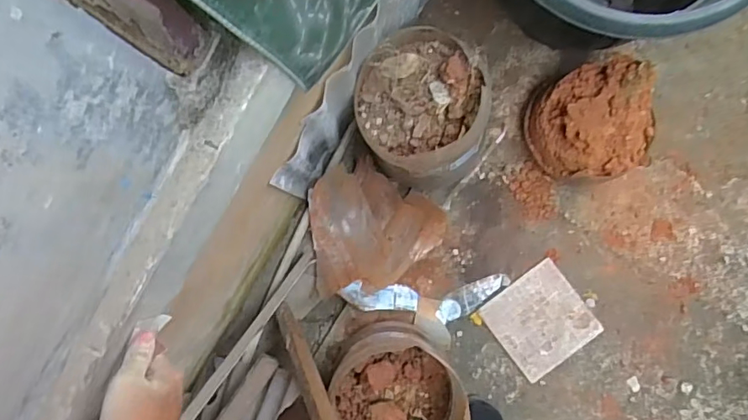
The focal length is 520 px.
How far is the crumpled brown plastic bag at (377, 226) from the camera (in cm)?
112.1
